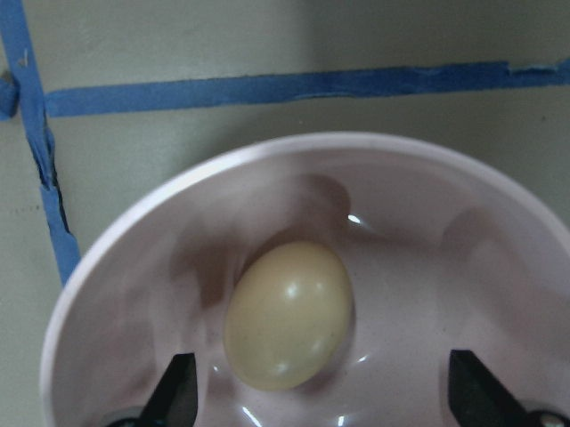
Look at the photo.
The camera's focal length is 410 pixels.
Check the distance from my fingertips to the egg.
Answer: ~37 mm.
